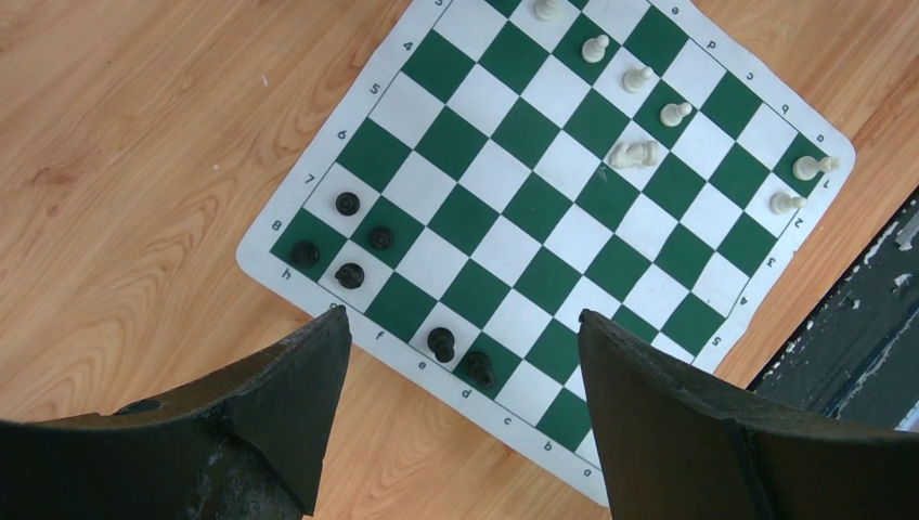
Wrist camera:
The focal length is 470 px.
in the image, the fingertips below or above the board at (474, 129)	below
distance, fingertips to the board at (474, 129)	20.4 centimeters
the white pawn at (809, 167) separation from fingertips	33.5 centimeters
